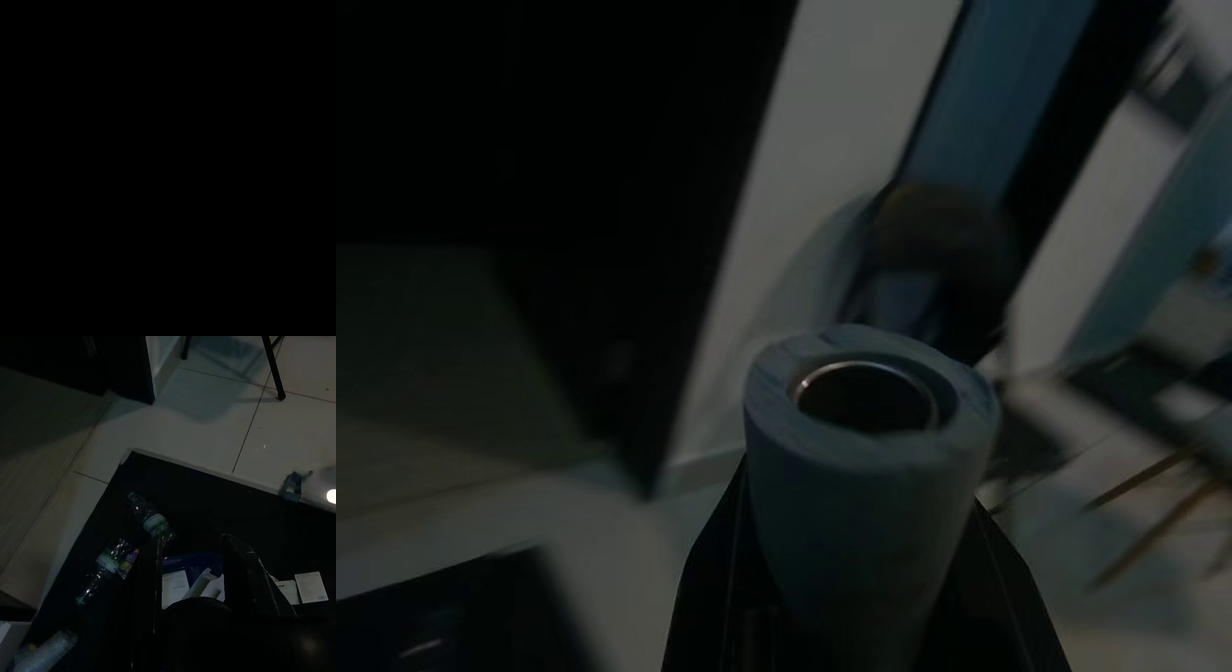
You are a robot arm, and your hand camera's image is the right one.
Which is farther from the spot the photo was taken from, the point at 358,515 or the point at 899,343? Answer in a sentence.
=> Between the point at 358,515 and the point at 899,343, the more distant from the lens is the point at 358,515.
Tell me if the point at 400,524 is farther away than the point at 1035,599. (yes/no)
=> yes
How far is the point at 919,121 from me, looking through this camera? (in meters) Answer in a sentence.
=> In camera coordinates, the point at 919,121 has a depth of 0.990 meters.
